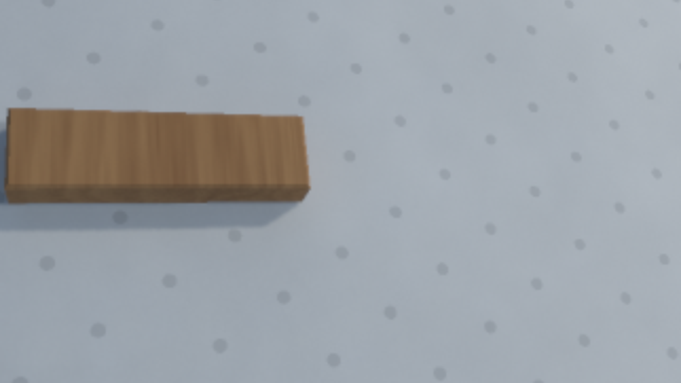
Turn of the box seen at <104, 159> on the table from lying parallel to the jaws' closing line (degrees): 7
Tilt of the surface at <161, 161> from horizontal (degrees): 0
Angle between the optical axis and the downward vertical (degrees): 27
